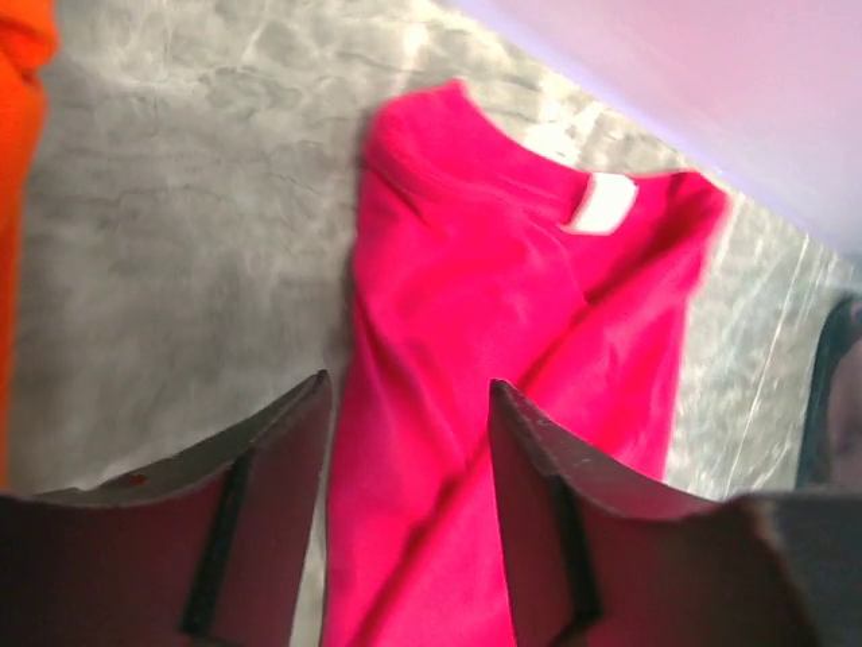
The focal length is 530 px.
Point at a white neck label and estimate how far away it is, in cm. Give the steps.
Pixel: (606, 205)
Endpoints: (584, 234), (622, 175)
Apparent span = √((622 − 584)² + (234 − 175)²) = 70 px
Physical span ≈ 3.0 cm
Depth = focal length × physical span / apparent span = 530 × 3.0 / 70 = 22.7 cm
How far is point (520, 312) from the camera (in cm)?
21.7
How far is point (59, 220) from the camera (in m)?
0.126
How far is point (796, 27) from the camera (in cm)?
18.0
